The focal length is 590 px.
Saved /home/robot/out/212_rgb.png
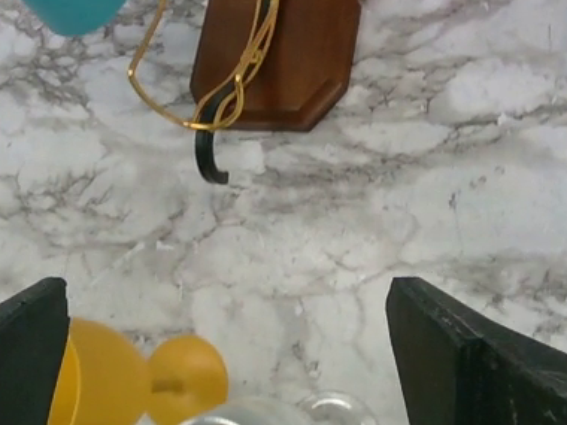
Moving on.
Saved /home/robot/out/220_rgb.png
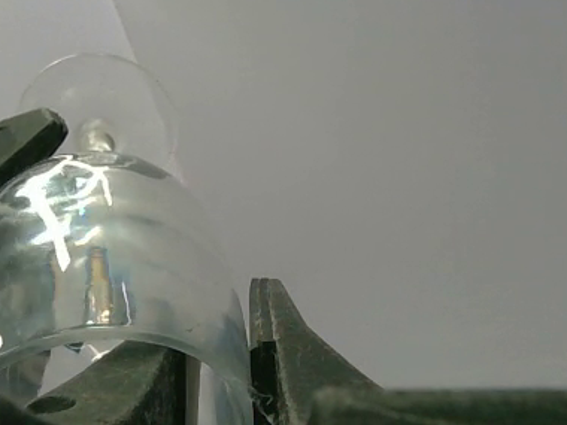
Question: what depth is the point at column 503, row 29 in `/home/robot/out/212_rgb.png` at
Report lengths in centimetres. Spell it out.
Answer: forty-two centimetres

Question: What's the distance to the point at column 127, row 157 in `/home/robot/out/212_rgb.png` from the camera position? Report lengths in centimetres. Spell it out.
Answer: fifty-two centimetres

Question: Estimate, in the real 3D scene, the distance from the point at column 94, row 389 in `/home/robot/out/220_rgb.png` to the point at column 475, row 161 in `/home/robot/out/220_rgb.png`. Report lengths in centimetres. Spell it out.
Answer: fifty-four centimetres

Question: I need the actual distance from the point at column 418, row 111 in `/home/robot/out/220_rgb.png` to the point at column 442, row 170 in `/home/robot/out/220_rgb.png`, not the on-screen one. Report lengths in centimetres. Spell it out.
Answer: six centimetres

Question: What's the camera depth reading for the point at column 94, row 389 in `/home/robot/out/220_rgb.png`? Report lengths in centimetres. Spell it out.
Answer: eight centimetres

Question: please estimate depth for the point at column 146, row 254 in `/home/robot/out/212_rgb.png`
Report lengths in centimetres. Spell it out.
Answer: forty-eight centimetres

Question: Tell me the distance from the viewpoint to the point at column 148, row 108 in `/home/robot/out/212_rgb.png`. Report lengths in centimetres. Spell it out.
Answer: fifty-two centimetres

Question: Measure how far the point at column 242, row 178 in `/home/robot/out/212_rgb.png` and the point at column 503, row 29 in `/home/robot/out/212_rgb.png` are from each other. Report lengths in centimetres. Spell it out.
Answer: twenty-two centimetres

